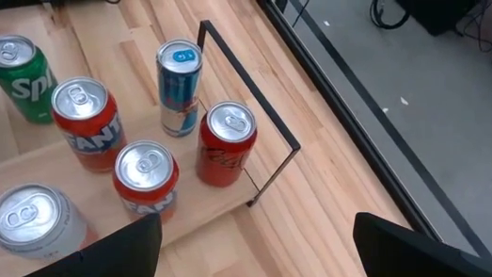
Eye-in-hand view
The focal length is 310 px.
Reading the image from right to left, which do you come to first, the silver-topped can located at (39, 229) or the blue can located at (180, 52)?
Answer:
The blue can
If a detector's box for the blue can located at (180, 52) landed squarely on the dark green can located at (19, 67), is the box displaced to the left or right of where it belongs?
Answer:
Left
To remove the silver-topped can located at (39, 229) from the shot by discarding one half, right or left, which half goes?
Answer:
Left
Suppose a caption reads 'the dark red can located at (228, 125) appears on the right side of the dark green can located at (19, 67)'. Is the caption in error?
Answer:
No
